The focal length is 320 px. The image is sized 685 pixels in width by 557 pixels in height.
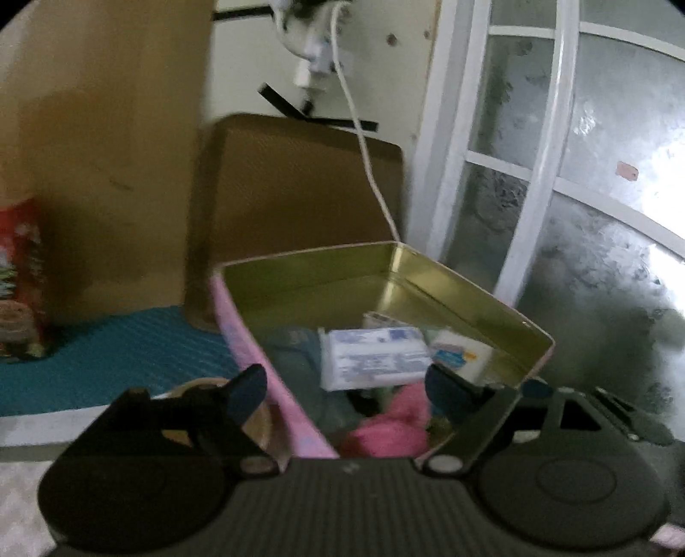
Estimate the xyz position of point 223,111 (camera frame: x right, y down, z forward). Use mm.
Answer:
(-175, -250, 362)

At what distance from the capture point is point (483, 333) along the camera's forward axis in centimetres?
41.5

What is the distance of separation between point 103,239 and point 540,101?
69.5 centimetres

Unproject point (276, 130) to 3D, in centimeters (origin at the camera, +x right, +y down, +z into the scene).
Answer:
(-10.5, -22.9, 39.9)

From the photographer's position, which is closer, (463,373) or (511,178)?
(463,373)

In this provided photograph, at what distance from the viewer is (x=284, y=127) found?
1.330 feet

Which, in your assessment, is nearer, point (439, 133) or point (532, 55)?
point (532, 55)

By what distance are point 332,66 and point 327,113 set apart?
0.330 feet

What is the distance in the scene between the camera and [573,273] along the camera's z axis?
38.6cm

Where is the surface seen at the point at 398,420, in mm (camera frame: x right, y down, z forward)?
(34, 92, 216)

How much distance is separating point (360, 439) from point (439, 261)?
504 mm

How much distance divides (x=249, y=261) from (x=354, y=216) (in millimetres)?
214

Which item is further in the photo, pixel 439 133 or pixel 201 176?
pixel 439 133

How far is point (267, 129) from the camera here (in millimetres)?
392

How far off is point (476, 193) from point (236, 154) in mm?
423

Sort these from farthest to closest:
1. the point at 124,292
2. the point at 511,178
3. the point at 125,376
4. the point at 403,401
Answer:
the point at 511,178 > the point at 124,292 > the point at 125,376 > the point at 403,401

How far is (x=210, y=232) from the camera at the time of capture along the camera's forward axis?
420 mm

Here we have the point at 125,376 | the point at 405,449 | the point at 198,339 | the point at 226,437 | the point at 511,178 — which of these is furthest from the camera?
the point at 511,178

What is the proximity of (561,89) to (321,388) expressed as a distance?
1.652ft

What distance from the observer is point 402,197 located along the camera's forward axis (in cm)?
57.8

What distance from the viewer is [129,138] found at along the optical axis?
0.977 ft

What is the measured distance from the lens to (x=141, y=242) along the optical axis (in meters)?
0.373

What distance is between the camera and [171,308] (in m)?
0.405
